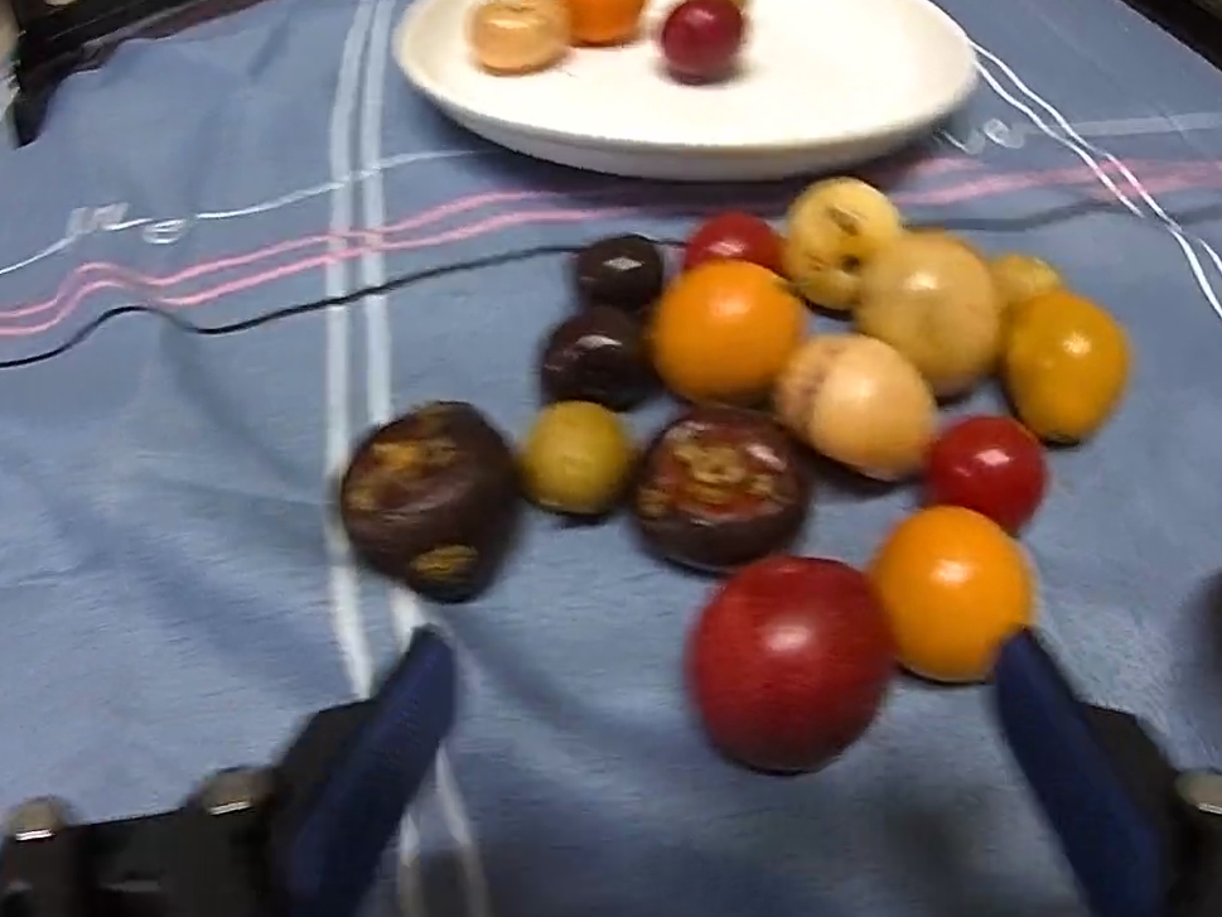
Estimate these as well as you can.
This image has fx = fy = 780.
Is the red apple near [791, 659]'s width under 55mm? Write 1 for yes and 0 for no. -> 1
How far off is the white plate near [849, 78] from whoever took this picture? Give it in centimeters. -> 32.9cm
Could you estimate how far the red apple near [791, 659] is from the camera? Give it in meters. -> 0.130m
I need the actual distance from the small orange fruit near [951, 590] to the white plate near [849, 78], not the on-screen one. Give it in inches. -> 10.4in
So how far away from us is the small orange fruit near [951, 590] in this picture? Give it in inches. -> 5.8in
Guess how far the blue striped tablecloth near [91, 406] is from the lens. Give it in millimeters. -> 177mm
